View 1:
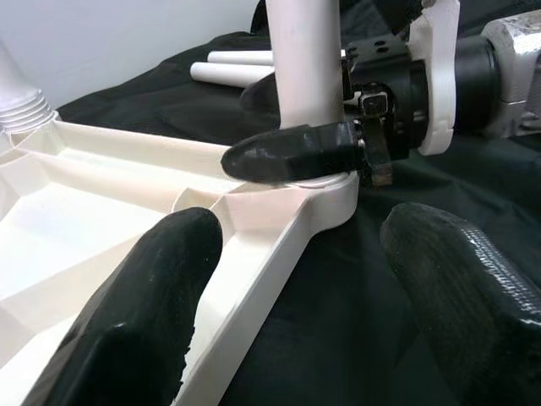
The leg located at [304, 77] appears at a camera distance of 16.3 centimeters.
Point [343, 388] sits 14.3 centimeters from the camera.
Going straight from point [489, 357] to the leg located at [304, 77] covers 13.7 centimeters.
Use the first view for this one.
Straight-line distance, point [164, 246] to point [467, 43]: 16.7 centimeters.
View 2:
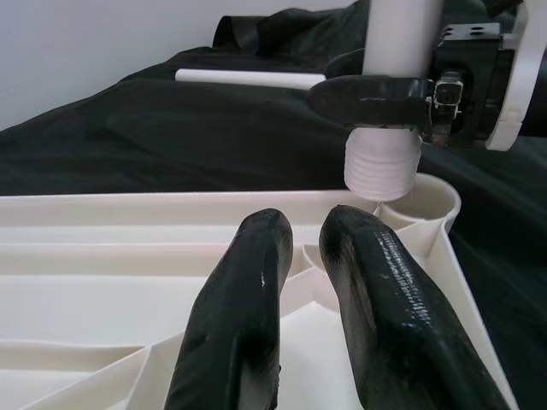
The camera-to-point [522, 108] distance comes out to 15.7 centimeters.
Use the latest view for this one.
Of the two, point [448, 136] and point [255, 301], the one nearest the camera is point [255, 301].
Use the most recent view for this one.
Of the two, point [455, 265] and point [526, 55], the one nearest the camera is point [526, 55].
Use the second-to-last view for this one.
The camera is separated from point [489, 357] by 5.8 centimeters.
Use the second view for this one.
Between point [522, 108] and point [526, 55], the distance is 2.2 centimeters.
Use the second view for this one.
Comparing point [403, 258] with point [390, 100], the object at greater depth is point [390, 100].
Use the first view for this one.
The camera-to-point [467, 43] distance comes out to 16.1 centimeters.
